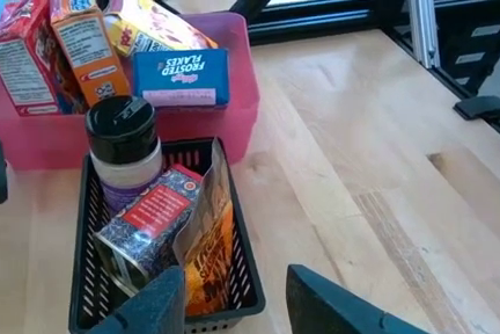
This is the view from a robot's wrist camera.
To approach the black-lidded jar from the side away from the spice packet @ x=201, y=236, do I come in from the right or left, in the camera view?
left
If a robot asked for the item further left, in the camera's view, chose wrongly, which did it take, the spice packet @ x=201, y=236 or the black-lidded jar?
the spice packet
